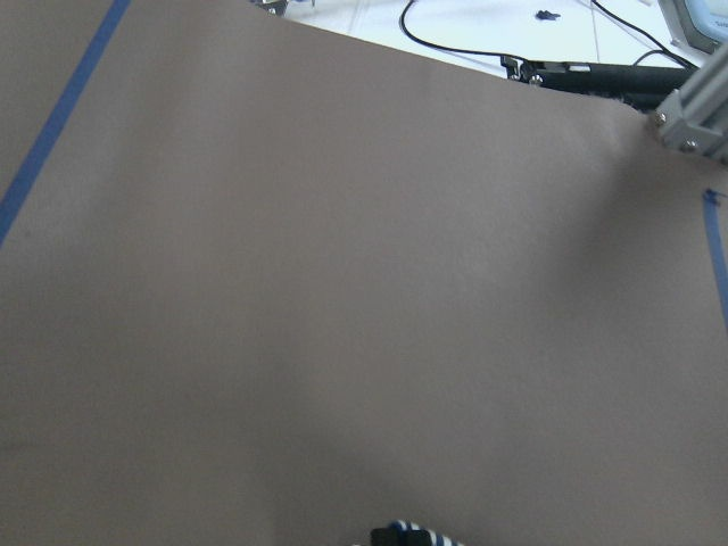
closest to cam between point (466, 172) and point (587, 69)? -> point (466, 172)
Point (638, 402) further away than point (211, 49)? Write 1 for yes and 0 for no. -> 0
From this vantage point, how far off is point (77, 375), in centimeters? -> 23.1
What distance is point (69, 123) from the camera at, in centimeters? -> 28.6
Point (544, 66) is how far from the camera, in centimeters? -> 46.3
